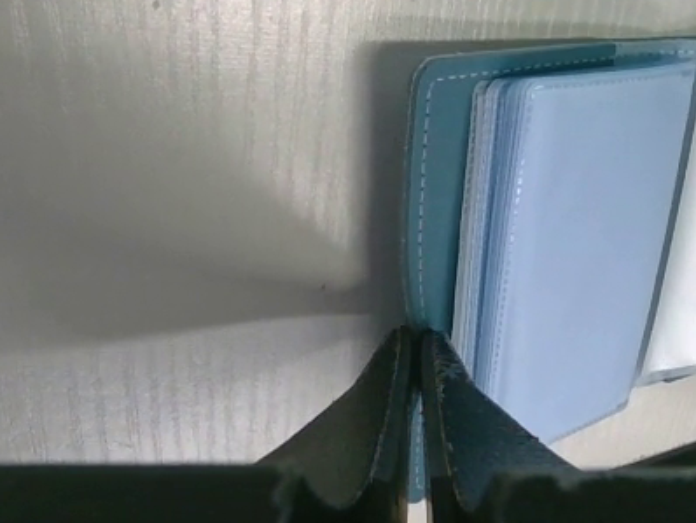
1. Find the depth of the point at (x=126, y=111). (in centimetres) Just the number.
11.7
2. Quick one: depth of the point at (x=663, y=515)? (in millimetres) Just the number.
30
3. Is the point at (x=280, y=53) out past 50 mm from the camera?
Yes.
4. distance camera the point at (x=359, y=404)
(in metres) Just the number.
0.100
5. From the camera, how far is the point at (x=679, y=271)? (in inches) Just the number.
7.0
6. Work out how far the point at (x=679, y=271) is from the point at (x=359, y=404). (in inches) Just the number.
4.7
